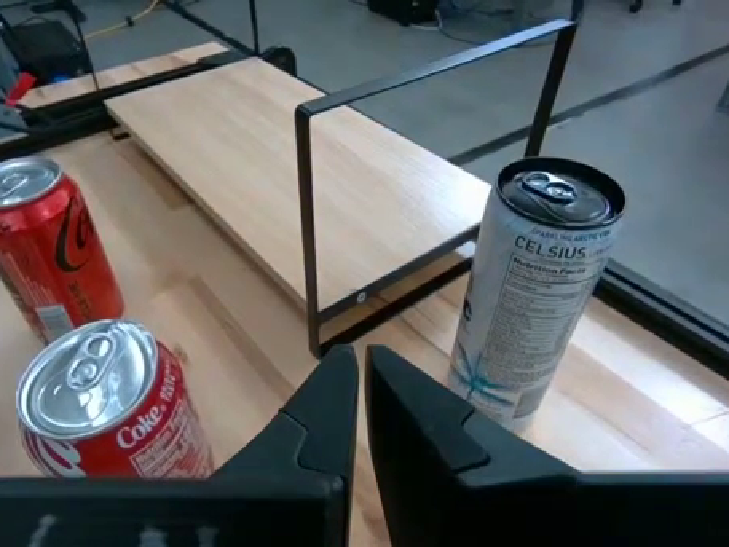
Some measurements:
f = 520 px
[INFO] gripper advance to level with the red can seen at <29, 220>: 19 centimetres
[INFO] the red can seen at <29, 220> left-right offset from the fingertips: Left: 18 centimetres
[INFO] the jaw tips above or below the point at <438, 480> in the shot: Above
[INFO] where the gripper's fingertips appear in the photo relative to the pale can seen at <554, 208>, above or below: Below
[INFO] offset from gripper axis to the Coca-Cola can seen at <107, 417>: Left: 9 centimetres, down: 6 centimetres
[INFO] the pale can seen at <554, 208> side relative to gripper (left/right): Right
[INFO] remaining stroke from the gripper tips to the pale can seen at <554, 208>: 12 centimetres
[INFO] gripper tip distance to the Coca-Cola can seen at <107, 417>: 12 centimetres
